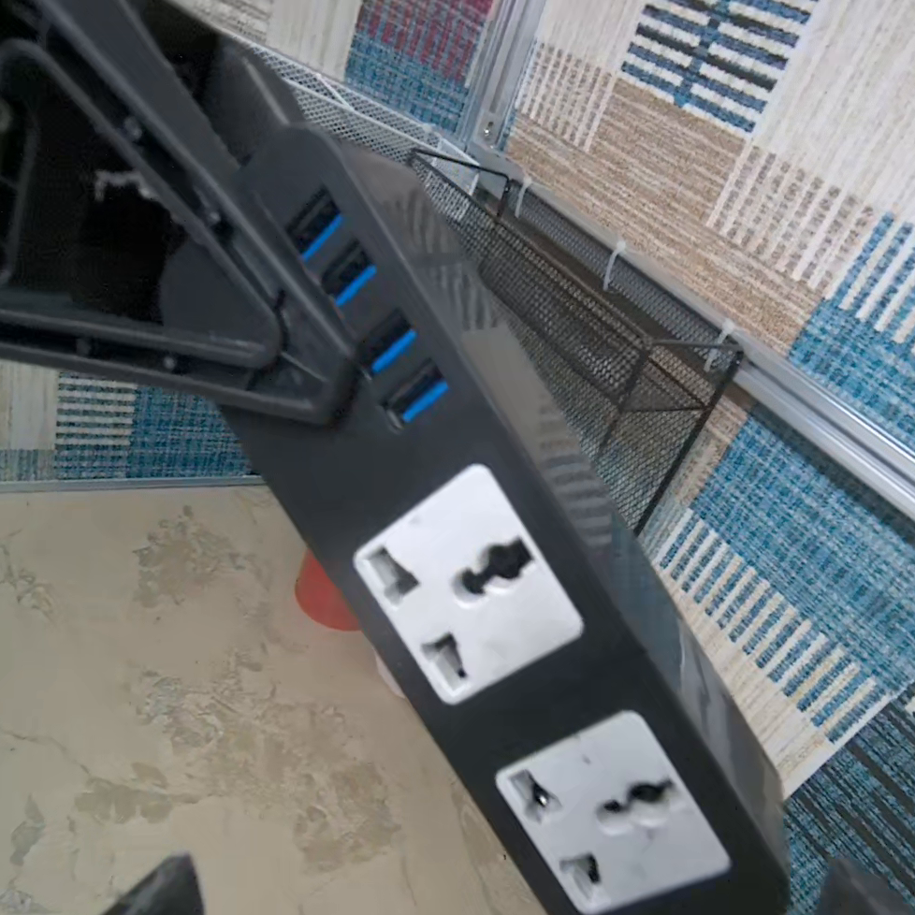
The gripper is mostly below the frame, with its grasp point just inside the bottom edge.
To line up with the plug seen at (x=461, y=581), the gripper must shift left.
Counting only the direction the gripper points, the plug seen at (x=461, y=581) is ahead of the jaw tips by 4 cm.
